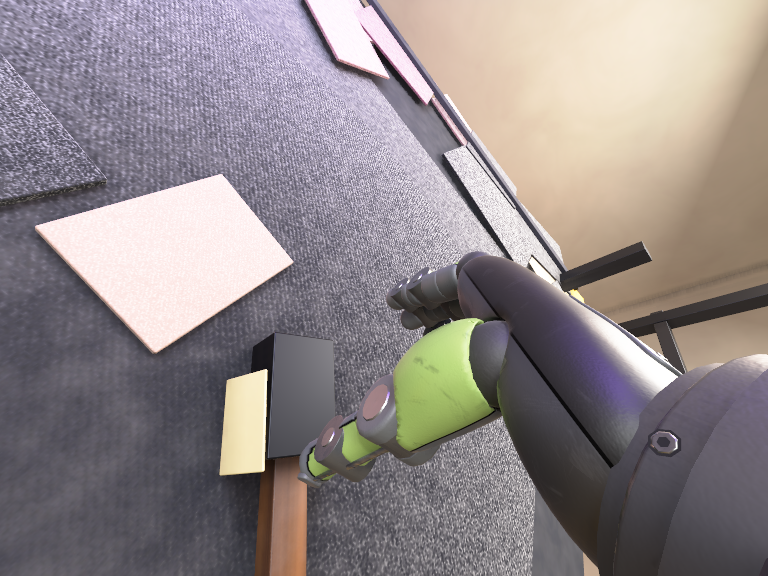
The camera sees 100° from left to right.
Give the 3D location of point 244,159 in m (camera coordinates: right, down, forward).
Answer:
(-0.206, -0.190, 0.475)

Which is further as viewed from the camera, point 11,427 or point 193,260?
point 193,260

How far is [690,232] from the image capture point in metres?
1.799

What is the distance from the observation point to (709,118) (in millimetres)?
1508

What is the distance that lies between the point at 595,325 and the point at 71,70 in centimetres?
55.4

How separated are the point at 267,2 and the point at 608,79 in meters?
1.659

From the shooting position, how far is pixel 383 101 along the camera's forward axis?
2.815ft

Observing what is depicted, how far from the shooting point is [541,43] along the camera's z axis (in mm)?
1579

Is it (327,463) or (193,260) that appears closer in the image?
(327,463)

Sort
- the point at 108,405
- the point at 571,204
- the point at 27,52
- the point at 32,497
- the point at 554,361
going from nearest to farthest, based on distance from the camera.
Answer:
1. the point at 554,361
2. the point at 32,497
3. the point at 108,405
4. the point at 27,52
5. the point at 571,204

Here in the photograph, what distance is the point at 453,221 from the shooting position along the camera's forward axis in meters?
0.859

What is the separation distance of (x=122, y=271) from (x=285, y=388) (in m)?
0.195

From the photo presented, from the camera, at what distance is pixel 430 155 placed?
0.944 metres

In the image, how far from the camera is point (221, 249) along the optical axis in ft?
1.275

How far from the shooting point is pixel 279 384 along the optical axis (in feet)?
1.047

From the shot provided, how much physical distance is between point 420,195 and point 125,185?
0.589 meters

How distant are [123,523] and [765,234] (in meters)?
2.663

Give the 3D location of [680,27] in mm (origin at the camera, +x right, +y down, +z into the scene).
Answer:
(1275, -1120, 1380)

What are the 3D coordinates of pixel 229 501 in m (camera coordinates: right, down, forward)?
(-0.147, 0.203, 0.305)

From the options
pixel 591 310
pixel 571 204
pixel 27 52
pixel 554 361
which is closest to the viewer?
pixel 554 361

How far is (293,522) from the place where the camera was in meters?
0.304

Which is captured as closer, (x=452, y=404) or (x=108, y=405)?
(x=452, y=404)

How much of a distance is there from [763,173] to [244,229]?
235.3 centimetres
